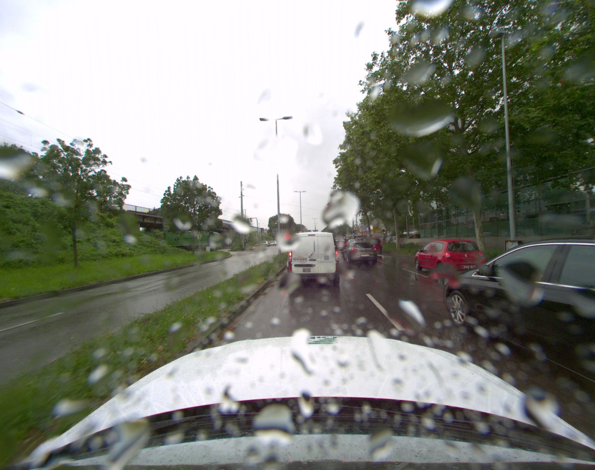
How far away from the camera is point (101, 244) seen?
23.8 meters

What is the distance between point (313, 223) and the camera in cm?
845

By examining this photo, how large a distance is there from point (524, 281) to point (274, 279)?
26.2ft

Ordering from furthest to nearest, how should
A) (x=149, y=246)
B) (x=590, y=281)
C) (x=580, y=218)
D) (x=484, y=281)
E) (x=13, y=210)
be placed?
1. (x=149, y=246)
2. (x=13, y=210)
3. (x=580, y=218)
4. (x=484, y=281)
5. (x=590, y=281)

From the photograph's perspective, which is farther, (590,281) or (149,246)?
(149,246)

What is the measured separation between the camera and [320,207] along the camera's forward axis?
827 centimetres

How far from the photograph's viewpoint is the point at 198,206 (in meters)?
29.0

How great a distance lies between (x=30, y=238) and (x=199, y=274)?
13069mm

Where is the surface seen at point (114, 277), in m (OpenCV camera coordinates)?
(-8.97, 2.08, 13.59)

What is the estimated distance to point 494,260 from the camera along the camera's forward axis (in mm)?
3591

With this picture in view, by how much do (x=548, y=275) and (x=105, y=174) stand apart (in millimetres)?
19810

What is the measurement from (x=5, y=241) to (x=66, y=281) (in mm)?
10881

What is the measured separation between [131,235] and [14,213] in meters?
9.46

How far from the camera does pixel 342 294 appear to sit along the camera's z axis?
26.4 ft

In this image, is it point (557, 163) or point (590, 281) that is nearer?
point (590, 281)

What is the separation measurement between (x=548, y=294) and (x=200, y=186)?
31214mm

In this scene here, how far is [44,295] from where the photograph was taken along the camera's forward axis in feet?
32.2

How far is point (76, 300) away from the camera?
11399mm

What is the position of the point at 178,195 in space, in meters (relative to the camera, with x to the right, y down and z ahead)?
(-12.50, -4.06, 28.66)

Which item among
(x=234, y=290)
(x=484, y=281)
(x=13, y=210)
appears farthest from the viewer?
(x=13, y=210)

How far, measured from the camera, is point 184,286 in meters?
10.3

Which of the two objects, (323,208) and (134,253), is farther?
(134,253)

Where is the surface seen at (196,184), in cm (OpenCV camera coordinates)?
(-1103, -549, 2970)
